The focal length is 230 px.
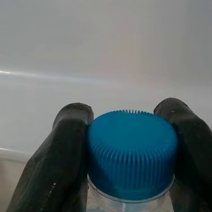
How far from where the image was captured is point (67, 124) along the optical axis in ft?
0.249

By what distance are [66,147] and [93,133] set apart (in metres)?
0.011

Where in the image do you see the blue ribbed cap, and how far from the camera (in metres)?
(131, 153), 0.067 metres

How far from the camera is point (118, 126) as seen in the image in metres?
0.078

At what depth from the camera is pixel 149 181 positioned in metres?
0.069

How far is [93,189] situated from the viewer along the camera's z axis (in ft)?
0.254

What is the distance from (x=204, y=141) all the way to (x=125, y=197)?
2.9 cm

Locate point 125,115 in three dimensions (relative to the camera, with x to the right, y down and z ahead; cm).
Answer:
(0.7, 0.3, 8.3)

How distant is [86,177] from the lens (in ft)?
0.231

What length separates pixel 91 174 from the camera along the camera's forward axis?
7.5cm

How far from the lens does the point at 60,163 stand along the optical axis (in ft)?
0.203

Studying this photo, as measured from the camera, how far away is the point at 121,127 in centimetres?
7.6

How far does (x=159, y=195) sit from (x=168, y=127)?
22 mm

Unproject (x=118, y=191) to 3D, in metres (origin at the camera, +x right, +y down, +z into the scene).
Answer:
(0.004, 0.026, 0.072)
